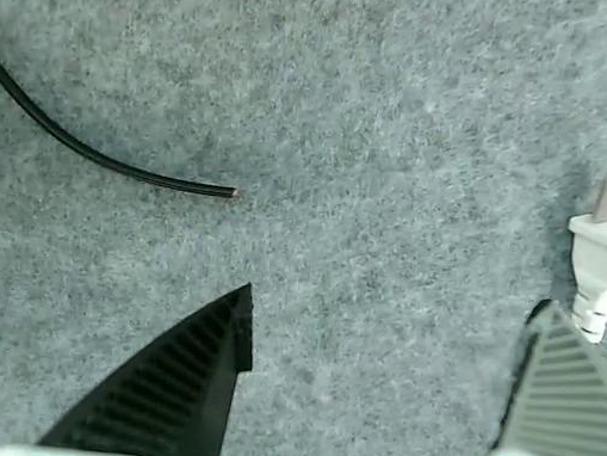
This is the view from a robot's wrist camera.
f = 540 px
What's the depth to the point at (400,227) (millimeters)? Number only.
180
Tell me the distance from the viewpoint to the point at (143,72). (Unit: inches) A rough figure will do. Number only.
7
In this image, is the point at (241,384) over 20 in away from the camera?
no
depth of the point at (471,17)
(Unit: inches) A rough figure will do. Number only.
6
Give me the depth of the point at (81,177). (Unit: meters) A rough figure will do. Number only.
0.18
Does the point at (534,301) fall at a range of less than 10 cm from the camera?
no
